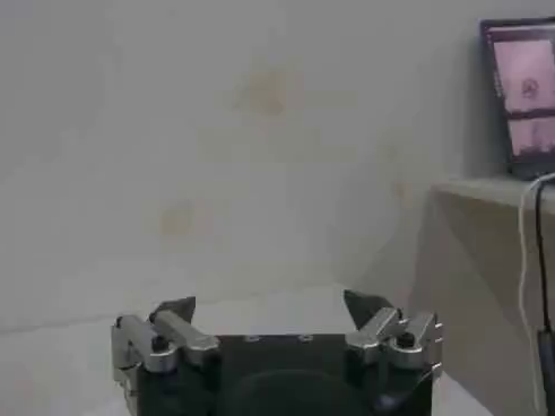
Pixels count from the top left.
As the crow flies, the surface at [118, 253] to the surface at [137, 62] is 0.279 m.
distance from the surface at [139, 48] to the surface at [83, 354] is roughly 0.419 m
The surface at [83, 354] sits 0.456 m from the camera.
